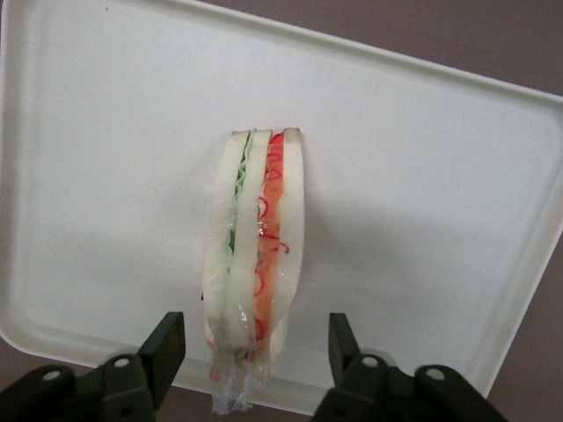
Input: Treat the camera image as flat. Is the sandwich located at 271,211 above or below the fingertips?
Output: above
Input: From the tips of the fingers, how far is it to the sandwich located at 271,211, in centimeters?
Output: approx 6 centimeters
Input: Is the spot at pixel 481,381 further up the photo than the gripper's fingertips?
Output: no
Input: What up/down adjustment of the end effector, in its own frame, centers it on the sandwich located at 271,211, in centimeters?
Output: up: 5 centimeters
